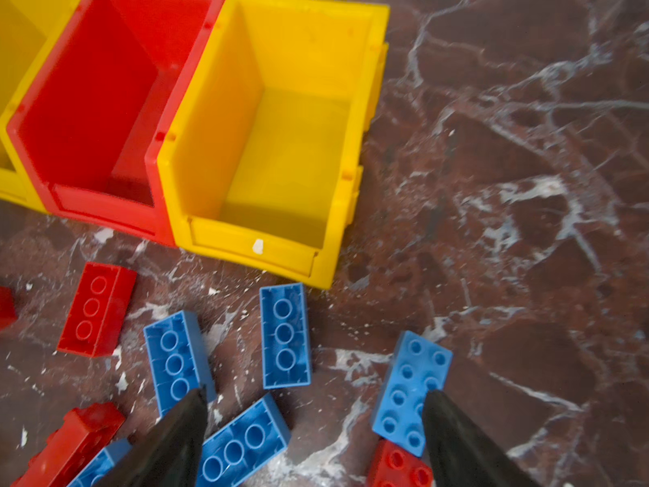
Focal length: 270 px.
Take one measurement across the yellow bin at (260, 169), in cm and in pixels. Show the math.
Real size ≈ 12.1 cm
Opposite edges: (180, 104), (360, 148)
Size in pixels = √((360 − 180)² + (148 − 104)²) = 185 px
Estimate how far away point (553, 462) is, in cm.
17.7
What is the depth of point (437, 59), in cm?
26.6
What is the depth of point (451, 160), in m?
0.238
